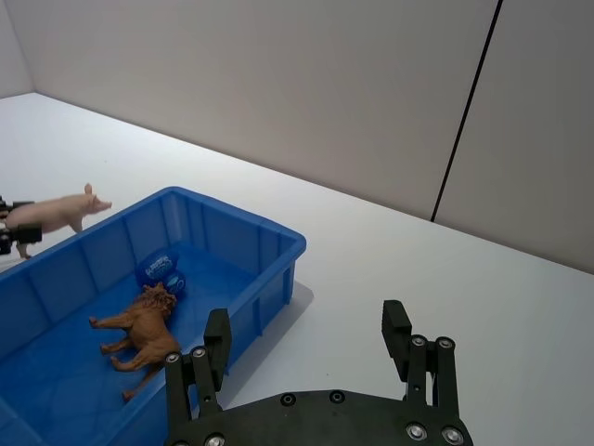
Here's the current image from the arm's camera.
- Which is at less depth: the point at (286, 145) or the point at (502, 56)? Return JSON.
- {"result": "point at (502, 56)"}
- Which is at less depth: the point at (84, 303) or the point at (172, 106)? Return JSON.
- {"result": "point at (84, 303)"}
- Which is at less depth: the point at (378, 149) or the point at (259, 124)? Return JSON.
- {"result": "point at (378, 149)"}
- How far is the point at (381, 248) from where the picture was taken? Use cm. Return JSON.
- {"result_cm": 44.9}
